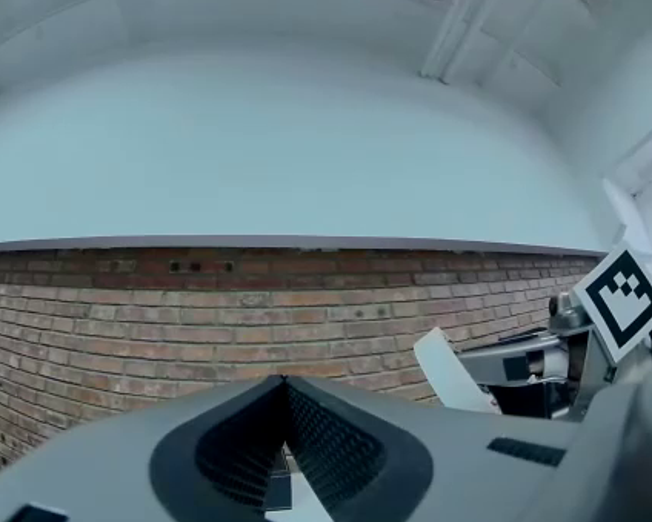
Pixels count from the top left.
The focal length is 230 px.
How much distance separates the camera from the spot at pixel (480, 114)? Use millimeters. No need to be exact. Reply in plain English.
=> 1528 millimeters.
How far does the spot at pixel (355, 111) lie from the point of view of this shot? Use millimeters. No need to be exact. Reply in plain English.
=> It's about 1081 millimeters away.
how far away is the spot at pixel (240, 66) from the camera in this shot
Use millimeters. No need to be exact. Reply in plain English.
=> Around 1052 millimeters.
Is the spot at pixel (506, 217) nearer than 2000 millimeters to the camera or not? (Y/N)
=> Y
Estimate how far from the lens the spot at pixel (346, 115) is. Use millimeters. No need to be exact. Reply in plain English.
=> Somewhere near 1046 millimeters.
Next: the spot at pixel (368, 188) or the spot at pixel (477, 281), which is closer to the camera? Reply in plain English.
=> That's the spot at pixel (368, 188).
